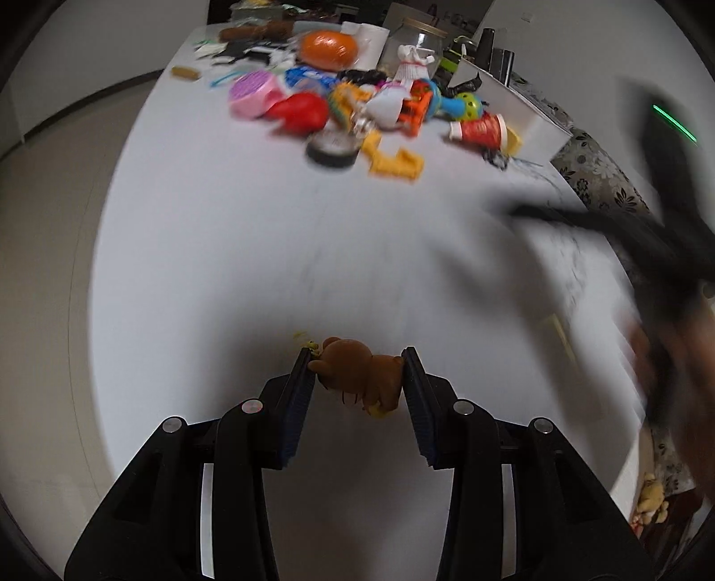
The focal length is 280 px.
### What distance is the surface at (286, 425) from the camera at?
Looks like 3in.

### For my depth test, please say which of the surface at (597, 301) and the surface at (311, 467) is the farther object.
The more distant is the surface at (597, 301).

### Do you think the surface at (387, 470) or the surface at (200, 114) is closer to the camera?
The closer one is the surface at (387, 470).

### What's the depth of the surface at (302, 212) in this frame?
I'd estimate 8in.

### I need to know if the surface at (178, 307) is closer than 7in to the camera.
yes

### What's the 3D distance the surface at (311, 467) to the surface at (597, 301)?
Around 16in.

